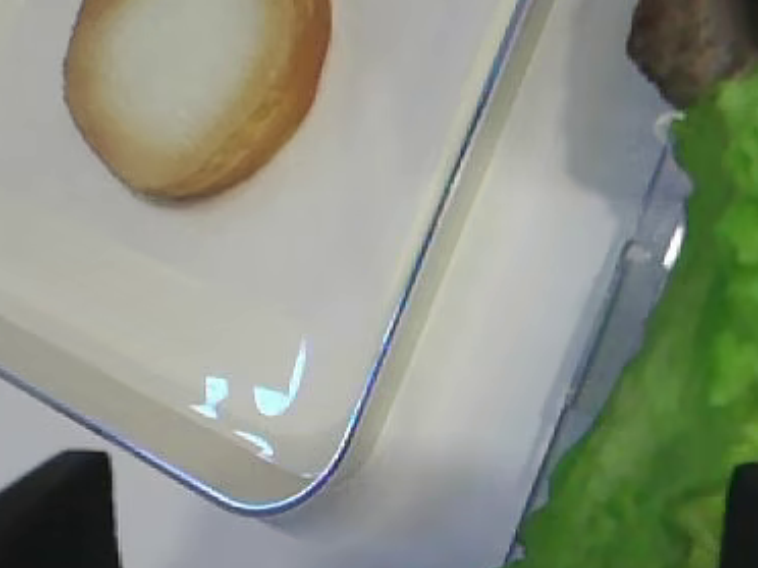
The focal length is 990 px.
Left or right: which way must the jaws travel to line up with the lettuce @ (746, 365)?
right
